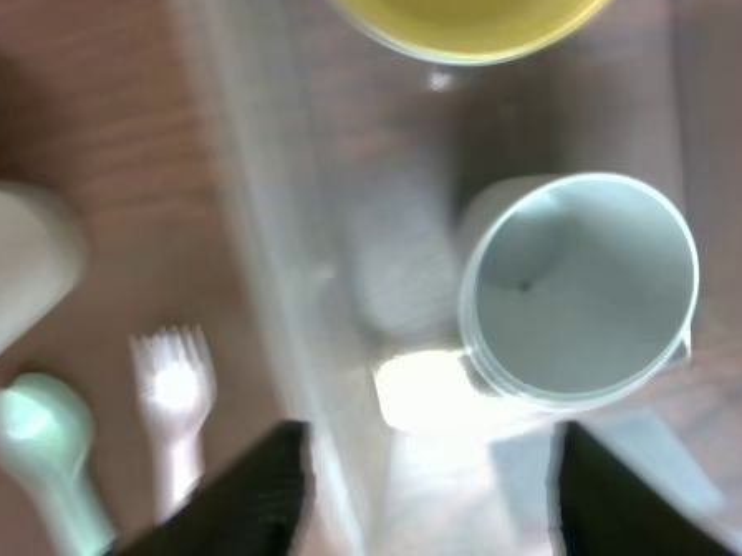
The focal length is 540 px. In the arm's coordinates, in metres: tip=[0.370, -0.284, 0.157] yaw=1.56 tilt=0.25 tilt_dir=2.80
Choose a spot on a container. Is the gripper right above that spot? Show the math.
Container: at (724, 91)
Where the gripper would land: (391, 254)
Offset right in the picture ≈ 0.151 m
Offset up in the picture ≈ 0.076 m
Picture right, in the arm's axes = (cos(yaw), sin(yaw)) = (cos(1.56), sin(1.56)) = (0.011, 1.000)
Picture up, in the arm's axes = (-sin(yaw), cos(yaw)) = (-1.000, 0.011)
Move = offset right × picture right + offset up × picture up = 0.151 × (0.011, 1.000) + 0.076 × (-1.000, 0.011) = (-0.074, 0.152) m
New position = tip + move = (0.370, -0.284) + (-0.074, 0.152) = (0.296, -0.132) m
Distance to move = √((-0.074)² + 0.152²) = 0.169 m
Lined up (within 0.02 m)? 0.169 ≥ 0.02, so no
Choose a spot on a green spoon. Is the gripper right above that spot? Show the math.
Green spoon: at (32, 414)
Where the gripper would land: (391, 254)
Offset right in the picture ≈ -0.169 m
Offset up in the picture ≈ -0.074 m
Picture right, in the arm's axes = (cos(yaw), sin(yaw)) = (cos(1.56), sin(1.56)) = (0.011, 1.000)
Picture up, in the arm's axes = (-sin(yaw), cos(yaw)) = (-1.000, 0.011)
Move = offset right × picture right + offset up × picture up = -0.169 × (0.011, 1.000) + (-0.074) × (-1.000, 0.011) = (0.072, -0.170) m
New position = tip + move = (0.370, -0.284) + (0.072, -0.170) = (0.442, -0.454) m
Distance to move = √(0.072² + (-0.170)²) = 0.185 m
Lined up (within 0.02 m)? 0.185 ≥ 0.02, so no
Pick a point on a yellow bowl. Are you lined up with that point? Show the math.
Yellow bowl: at (456, 10)
Where the gripper would land: (391, 254)
Offset right in the picture ≈ 0.023 m
Offset up in the picture ≈ 0.099 m
Picture right, in the arm's axes = (cos(yaw), sin(yaw)) = (cos(1.56), sin(1.56)) = (0.011, 1.000)
Picture up, in the arm's axes = (-sin(yaw), cos(yaw)) = (-1.000, 0.011)
Move = offset right × picture right + offset up × picture up = 0.023 × (0.011, 1.000) + 0.099 × (-1.000, 0.011) = (-0.099, 0.024) m
New position = tip + move = (0.370, -0.284) + (-0.099, 0.024) = (0.271, -0.260) m
Distance to move = √((-0.099)² + 0.024²) = 0.102 m
Lined up (within 0.02 m)? 0.102 ≥ 0.02, so no
